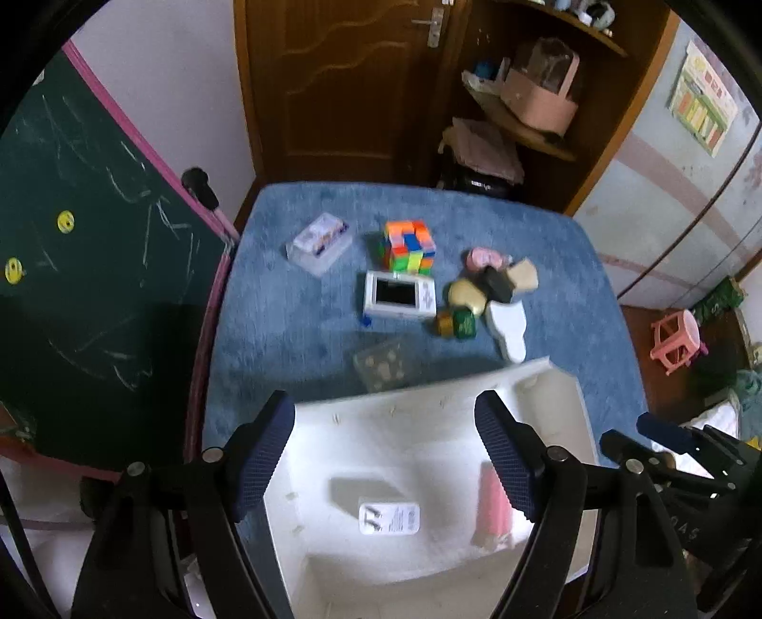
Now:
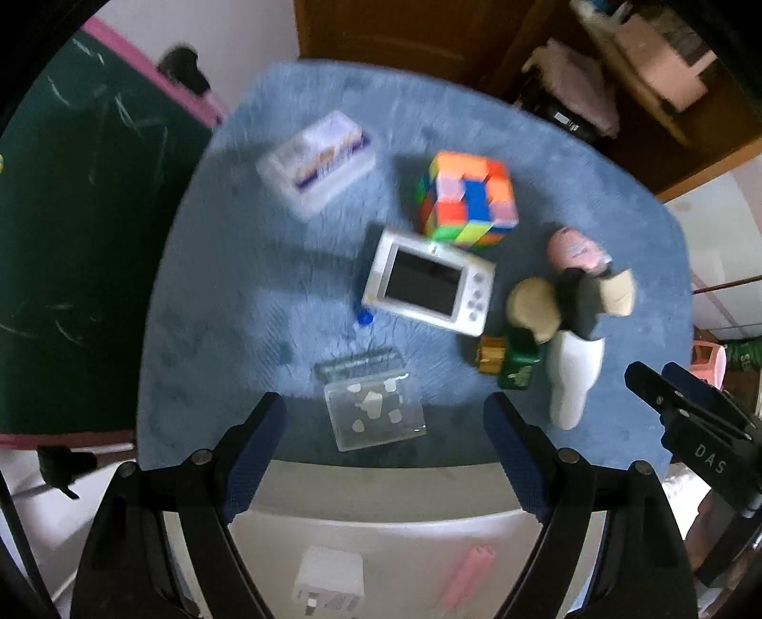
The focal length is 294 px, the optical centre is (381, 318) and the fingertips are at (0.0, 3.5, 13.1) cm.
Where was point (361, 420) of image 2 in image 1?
[379, 381]
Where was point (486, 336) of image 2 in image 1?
[439, 314]
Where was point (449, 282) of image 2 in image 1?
[409, 290]
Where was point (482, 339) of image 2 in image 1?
[438, 317]
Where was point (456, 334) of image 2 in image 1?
[422, 322]
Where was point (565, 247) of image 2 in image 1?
[476, 259]
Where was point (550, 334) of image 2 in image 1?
[483, 307]
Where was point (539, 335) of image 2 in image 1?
[475, 308]
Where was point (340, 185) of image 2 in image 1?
[336, 254]
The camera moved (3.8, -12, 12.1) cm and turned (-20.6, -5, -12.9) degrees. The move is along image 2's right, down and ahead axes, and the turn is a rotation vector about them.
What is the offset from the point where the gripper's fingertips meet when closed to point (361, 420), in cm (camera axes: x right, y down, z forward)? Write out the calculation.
Same point in image 1: (379, 381)
Lens distortion: small
Corrected for the turn = (379, 381) rotated by (20.6, 5, 12.9) degrees = (403, 276)
Parallax in y = 276 - 420 = -144 px
Pixels from centre = 276 - 318 = -42 px
Depth = (focal length · move down - pixels from centre · move ahead) / parallax = (294 · (-12) - (-42) · 12.1) / (-144) = (-3528 - (-508.2)) / (-144) = -3019.8 / (-144) = 21.0 cm
Right of the camera ≈ -1.5 cm
Down from the camera ≈ 7.6 cm
Offset = (right, down, depth) - fingertips = (-1.5, 7.6, 21.0) - (0.0, 3.5, 13.1) = (-1.5, 4.1, 7.9) cm
Is that point where the fingertips would close? no
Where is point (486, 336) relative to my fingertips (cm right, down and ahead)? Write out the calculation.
Same point in image 1: (439, 314)
Lens distortion: small
Corrected for the turn = (439, 314) rotated by (20.6, 5, 12.9) degrees = (483, 220)
Parallax in y = 220 - 336 = -116 px
Pixels from centre = 220 - 318 = -98 px
Depth = (focal length · move down - pixels from centre · move ahead) / parallax = (294 · (-12) - (-98) · 12.1) / (-116) = (-3528 - (-1185.8)) / (-116) = -2342.2 / (-116) = 20.2 cm
Right of the camera ≈ 7.5 cm
Down from the camera ≈ 1.3 cm
Offset = (right, down, depth) - fingertips = (7.5, 1.3, 20.2) - (0.0, 3.5, 13.1) = (7.5, -2.2, 7.1) cm
Is that point where the fingertips would close? no
